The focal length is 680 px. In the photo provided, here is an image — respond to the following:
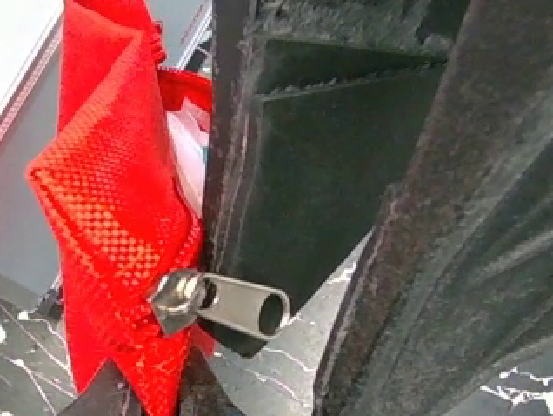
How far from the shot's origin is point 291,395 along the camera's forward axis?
0.393 metres

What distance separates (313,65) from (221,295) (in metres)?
0.036

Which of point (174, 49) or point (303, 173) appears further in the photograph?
point (174, 49)

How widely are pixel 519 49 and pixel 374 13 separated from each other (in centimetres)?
4.4

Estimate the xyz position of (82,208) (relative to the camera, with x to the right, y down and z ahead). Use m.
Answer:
(-0.026, 0.000, 0.091)

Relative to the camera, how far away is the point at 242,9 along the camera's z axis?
0.318 ft

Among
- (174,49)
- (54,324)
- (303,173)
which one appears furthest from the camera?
(54,324)

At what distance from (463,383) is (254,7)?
6.0 centimetres

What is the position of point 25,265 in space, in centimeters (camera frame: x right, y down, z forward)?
(-11.1, 2.5, 28.9)

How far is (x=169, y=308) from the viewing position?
96 mm

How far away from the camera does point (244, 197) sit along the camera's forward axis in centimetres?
10.6

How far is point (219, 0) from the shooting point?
0.101m

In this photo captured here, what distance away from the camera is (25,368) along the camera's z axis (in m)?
0.364

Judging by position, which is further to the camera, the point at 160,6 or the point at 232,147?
the point at 160,6

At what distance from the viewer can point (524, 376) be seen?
0.426 m

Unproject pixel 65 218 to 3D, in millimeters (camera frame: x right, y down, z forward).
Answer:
(-29, 1, 90)

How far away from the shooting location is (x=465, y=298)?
0.287 feet

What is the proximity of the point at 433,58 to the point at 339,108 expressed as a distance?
0.064ft

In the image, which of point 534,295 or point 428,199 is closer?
point 428,199

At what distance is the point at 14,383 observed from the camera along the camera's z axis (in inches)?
14.22

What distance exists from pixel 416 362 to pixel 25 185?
0.698 feet

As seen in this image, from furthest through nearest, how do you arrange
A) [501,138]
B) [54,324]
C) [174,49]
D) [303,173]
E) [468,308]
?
[54,324]
[174,49]
[303,173]
[468,308]
[501,138]

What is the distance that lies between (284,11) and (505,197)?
1.51 inches
